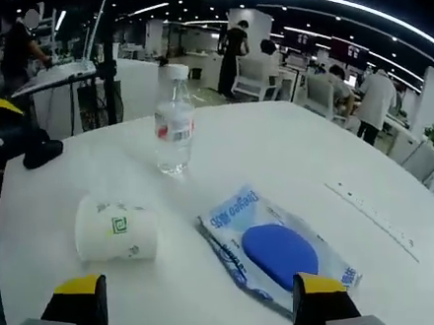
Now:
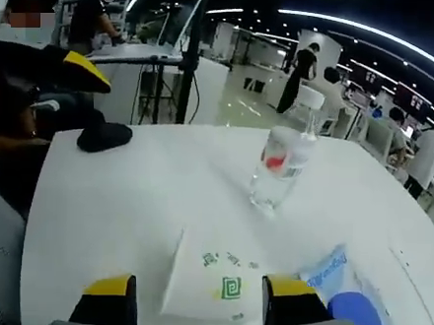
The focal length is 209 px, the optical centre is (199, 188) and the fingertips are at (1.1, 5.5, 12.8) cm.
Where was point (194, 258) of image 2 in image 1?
[91, 210]
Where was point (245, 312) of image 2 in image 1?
[139, 245]
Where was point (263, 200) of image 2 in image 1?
[170, 167]
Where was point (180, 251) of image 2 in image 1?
[81, 208]
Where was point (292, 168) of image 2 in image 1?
[178, 132]
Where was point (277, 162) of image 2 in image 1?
[164, 131]
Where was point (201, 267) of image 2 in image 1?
[96, 215]
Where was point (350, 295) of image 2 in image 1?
[266, 228]
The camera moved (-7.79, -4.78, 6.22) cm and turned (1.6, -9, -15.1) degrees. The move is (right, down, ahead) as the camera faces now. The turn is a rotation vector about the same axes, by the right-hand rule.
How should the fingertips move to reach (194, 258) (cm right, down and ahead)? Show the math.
In image 1: (91, 210)
Lens distortion: too large to triangulate
Depth ≈ 14.2 cm
Right of the camera ≈ -0.3 cm
Down from the camera ≈ 5.0 cm
From the fingertips = (right, down, depth) - fingertips = (-0.3, 5.0, 14.2) - (1.1, 5.5, 12.8) = (-1.4, -0.5, 1.4) cm
Would closing now pinch that exact spot? maybe
